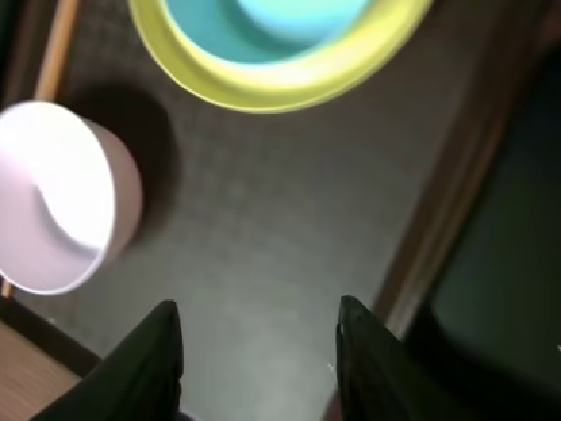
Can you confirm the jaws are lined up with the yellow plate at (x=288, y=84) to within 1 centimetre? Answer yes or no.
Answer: No
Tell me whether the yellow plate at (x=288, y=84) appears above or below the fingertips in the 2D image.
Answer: The yellow plate at (x=288, y=84) appears above the fingertips in the 2D image.
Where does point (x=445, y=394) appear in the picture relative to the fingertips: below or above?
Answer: Point (x=445, y=394) appears below the fingertips in the picture.
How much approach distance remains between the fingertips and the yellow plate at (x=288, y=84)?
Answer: Roughly 0.175 metres ahead of the tips.
